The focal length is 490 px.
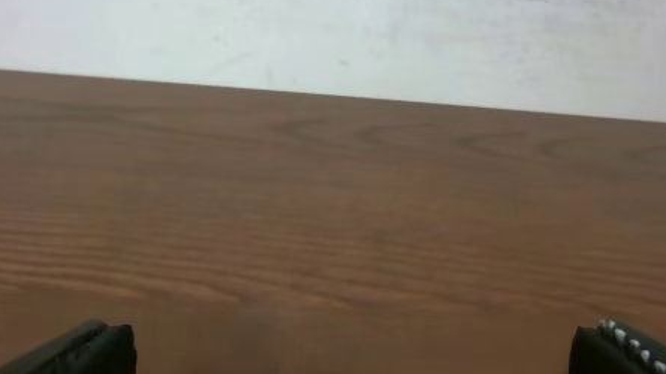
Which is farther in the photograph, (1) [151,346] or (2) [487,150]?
(2) [487,150]

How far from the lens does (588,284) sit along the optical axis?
35.5 cm

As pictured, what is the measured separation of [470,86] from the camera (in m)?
0.589

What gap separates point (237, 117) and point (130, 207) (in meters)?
0.184

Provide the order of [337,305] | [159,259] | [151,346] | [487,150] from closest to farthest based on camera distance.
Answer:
[151,346], [337,305], [159,259], [487,150]

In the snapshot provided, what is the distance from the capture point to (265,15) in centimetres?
55.2

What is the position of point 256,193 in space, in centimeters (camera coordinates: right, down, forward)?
(-6.5, 0.5, 42.5)

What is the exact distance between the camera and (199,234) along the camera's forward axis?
376mm

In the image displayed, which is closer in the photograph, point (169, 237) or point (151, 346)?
point (151, 346)

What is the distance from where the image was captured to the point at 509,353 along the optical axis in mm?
299

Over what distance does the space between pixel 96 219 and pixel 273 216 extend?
0.440 ft

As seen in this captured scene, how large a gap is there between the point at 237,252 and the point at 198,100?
272mm

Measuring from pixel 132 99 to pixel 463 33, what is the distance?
0.388 m

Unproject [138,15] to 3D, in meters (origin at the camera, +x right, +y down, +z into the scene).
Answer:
(-0.221, -0.196, 0.559)

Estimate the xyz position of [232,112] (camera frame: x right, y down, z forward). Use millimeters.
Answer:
(-112, -84, 552)

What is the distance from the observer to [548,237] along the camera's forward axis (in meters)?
0.401

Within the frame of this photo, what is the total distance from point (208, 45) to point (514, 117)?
383 millimetres

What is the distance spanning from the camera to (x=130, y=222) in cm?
38.1

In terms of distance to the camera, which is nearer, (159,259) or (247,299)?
(247,299)

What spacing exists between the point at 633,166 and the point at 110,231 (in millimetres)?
518

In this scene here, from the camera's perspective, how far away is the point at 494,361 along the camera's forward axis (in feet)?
0.965

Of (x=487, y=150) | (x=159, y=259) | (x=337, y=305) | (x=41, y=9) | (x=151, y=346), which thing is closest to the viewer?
(x=151, y=346)

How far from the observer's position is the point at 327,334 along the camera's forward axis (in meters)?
0.304
